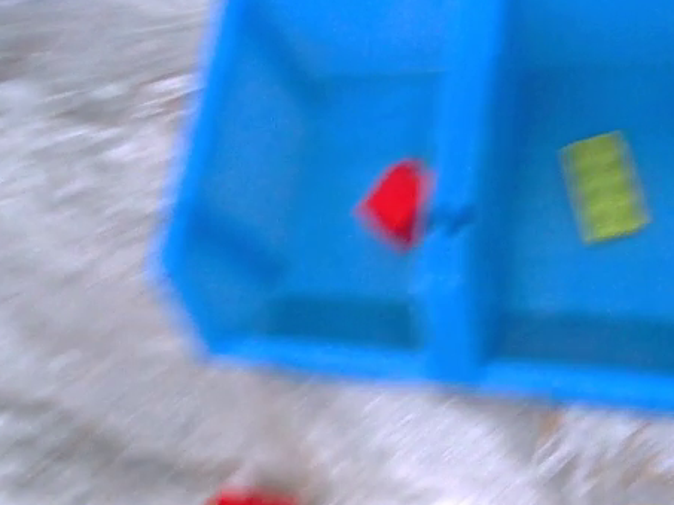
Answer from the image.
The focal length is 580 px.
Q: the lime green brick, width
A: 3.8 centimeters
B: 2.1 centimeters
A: A
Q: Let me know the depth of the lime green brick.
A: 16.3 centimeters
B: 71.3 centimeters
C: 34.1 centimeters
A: C
